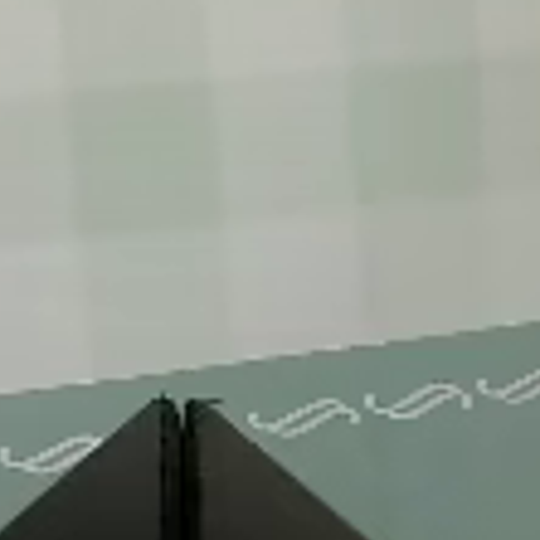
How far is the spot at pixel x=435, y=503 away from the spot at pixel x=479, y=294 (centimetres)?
approx. 6.3 cm
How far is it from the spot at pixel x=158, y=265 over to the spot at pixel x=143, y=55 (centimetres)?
approx. 5.6 cm
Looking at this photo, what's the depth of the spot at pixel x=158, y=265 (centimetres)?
approx. 31.8 cm
